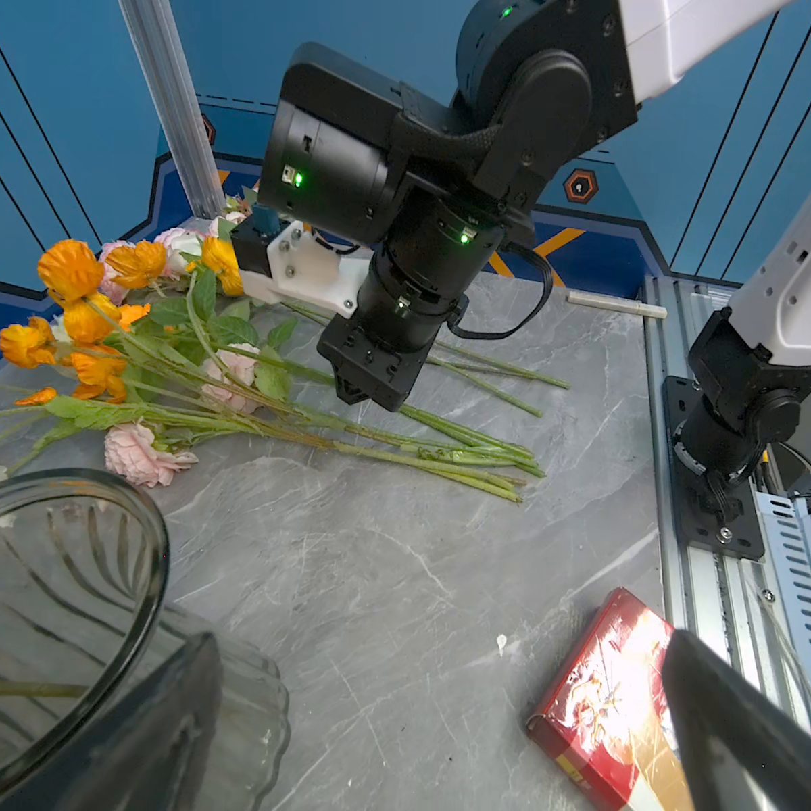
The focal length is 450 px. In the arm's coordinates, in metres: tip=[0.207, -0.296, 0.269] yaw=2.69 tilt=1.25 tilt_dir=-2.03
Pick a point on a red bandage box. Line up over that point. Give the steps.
Red bandage box: at (601, 722)
Spot straight below the gripper: (426, 808)
Error right in the image ≈ 0.103 m
Error up in the image ≈ 0.032 m
Image right, in the arm's axes = (cos(yaw), sin(yaw)) = (cos(2.69), sin(2.69)) = (-0.900, 0.436)
Image up, in the arm's axes = (-sin(yaw), cos(yaw)) = (-0.436, -0.900)
Move = error right · image right + error up · image up = 0.103 · (-0.900, 0.436) + 0.032 · (-0.436, -0.900) = (-0.107, 0.016) m
Target = tip + move = (0.207, -0.296) + (-0.107, 0.016) = (0.100, -0.280) m
Length of the move = √((-0.107)² + 0.016²) = 0.108 m
Already lined up (within 0.02 m)? 0.108 ≥ 0.02, so no
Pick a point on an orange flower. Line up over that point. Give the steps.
Orange flower: at (69, 268)
Spot straight below the gripper: (426, 808)
Error right in the image ≈ -0.268 m
Error up in the image ≈ 0.269 m
Image right, in the arm's axes = (cos(yaw), sin(yaw)) = (cos(2.69), sin(2.69)) = (-0.900, 0.436)
Image up, in the arm's axes = (-sin(yaw), cos(yaw)) = (-0.436, -0.900)
Move = error right · image right + error up · image up = -0.268 · (-0.900, 0.436) + 0.269 · (-0.436, -0.900) = (0.124, -0.359) m
Target = tip + move = (0.207, -0.296) + (0.124, -0.359) = (0.331, -0.655) m
Length of the move = √(0.124² + (-0.359)²) = 0.380 m
Already lined up (within 0.02 m)? 0.380 ≥ 0.02, so no
